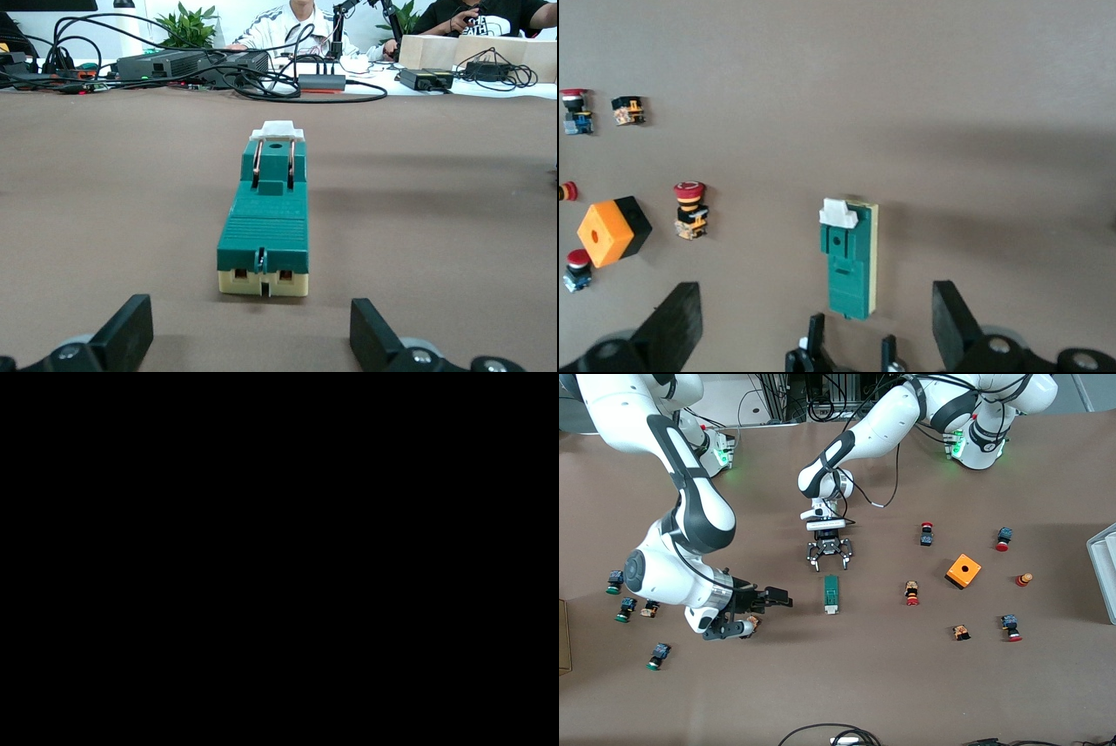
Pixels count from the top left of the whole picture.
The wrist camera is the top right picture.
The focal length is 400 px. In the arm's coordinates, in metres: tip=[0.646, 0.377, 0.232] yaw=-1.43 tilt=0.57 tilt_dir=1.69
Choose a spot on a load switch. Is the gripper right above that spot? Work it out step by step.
Load switch: pixel (850, 257)
Where the gripper would land: (968, 190)
Error right in the picture ≈ -0.100 m
Error up in the picture ≈ -0.068 m
Picture right, in the arm's axes = (cos(yaw), sin(yaw)) = (cos(-1.43), sin(-1.43)) = (0.140, -0.990)
Picture up, in the arm's axes = (-sin(yaw), cos(yaw)) = (0.990, 0.140)
Move = error right × picture right + error up × picture up = -0.100 × (0.140, -0.990) + (-0.068) × (0.990, 0.140) = (-0.081, 0.089) m
Target = tip + move = (0.646, 0.377) + (-0.081, 0.089) = (0.565, 0.466) m
Distance to move = √((-0.081)² + 0.089²) = 0.120 m
Lined up (within 0.02 m)? 0.120 ≥ 0.02, so no
